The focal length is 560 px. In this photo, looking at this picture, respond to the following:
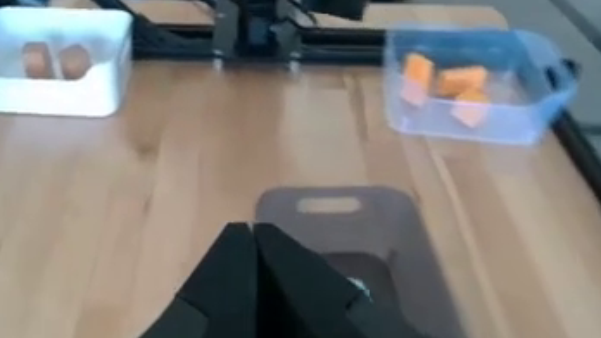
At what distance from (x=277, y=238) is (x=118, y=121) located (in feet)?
2.086

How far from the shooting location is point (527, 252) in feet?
1.971

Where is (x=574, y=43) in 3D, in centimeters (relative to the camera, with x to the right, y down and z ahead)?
(119.9, -56.3, 271.3)

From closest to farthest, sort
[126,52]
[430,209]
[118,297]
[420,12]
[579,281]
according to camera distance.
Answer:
1. [118,297]
2. [579,281]
3. [430,209]
4. [126,52]
5. [420,12]

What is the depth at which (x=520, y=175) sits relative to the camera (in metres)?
0.689

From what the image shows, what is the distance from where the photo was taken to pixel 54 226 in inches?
21.66

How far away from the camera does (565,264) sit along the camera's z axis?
23.43 inches

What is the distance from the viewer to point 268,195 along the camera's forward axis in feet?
1.658

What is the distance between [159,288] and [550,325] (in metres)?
0.351

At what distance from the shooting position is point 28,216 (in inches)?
21.87

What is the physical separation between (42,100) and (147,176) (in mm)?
185

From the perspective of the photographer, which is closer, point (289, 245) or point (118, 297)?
point (289, 245)

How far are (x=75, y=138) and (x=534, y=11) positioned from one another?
2770 mm

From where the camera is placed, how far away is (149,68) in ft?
2.541

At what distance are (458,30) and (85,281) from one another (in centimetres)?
58.0

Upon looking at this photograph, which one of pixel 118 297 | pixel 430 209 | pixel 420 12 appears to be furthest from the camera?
pixel 420 12

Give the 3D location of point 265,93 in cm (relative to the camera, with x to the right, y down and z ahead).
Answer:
(-5.0, -10.2, 75.6)

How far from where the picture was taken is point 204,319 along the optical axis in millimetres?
67

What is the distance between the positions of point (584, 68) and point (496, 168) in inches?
84.36

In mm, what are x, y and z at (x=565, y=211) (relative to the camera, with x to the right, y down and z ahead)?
(277, 44, 651)

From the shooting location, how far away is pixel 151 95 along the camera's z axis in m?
0.731

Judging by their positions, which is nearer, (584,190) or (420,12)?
(584,190)

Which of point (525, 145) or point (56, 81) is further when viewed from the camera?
point (525, 145)
